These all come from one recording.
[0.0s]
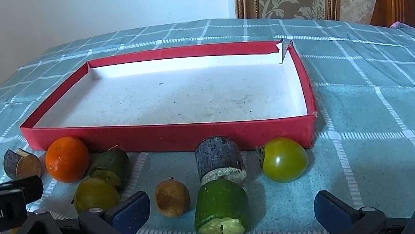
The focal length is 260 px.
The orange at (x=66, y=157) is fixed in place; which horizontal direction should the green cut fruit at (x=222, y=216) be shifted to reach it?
left
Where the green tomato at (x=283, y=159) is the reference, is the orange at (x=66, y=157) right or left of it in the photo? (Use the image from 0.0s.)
left
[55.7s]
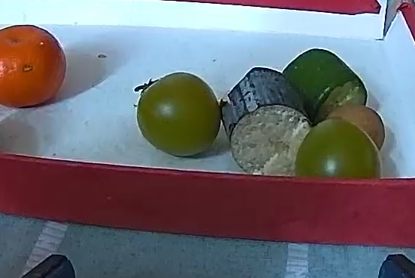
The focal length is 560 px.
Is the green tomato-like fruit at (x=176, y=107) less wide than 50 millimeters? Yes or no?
yes
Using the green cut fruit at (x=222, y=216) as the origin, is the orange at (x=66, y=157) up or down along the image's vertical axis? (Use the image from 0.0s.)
up
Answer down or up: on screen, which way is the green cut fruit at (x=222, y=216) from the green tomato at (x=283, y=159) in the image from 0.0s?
down
